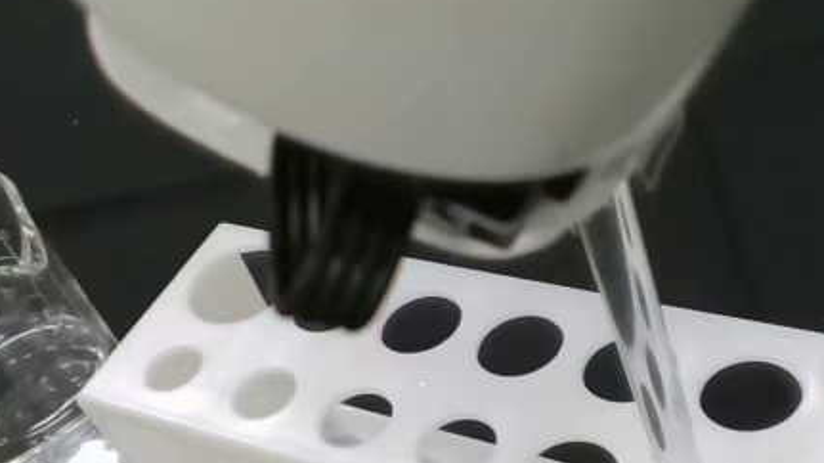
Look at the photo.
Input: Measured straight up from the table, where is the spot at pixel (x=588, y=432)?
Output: Its height is 91 mm.
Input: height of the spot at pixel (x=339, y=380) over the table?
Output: Its height is 90 mm.
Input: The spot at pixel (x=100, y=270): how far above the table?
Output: It's 0 mm up.
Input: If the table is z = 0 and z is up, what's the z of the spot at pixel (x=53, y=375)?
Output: Its height is 44 mm.
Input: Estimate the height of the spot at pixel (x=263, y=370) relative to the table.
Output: It's 89 mm up.
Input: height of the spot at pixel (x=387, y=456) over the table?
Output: It's 92 mm up.
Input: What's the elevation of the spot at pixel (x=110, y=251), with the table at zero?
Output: Its height is 0 mm.
